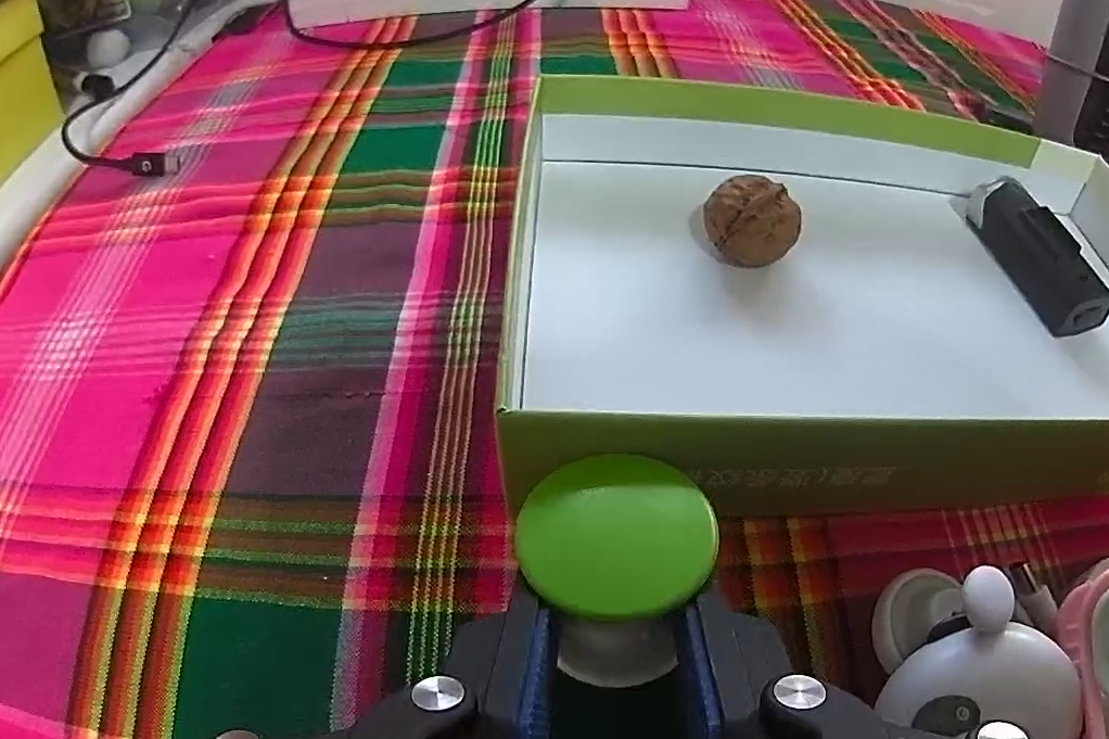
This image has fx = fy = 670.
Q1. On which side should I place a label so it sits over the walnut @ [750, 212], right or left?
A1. Right.

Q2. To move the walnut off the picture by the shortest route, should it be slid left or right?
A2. Right.

